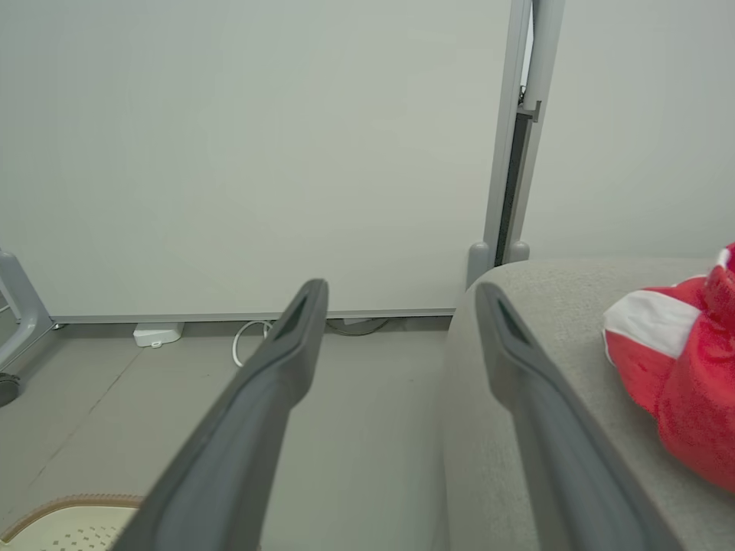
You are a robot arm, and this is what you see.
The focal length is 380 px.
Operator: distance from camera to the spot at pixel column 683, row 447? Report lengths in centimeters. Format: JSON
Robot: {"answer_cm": 18.1}
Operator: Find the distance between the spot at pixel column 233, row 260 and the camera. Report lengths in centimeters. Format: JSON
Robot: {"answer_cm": 75.9}
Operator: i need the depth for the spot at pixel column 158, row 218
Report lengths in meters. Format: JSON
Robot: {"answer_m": 0.720}
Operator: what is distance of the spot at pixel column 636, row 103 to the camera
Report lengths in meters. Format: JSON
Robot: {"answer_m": 0.551}
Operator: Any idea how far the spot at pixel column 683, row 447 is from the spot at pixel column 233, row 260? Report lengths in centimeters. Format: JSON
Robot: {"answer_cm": 73.0}
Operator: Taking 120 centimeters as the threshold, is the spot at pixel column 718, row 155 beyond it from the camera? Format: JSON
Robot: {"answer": false}
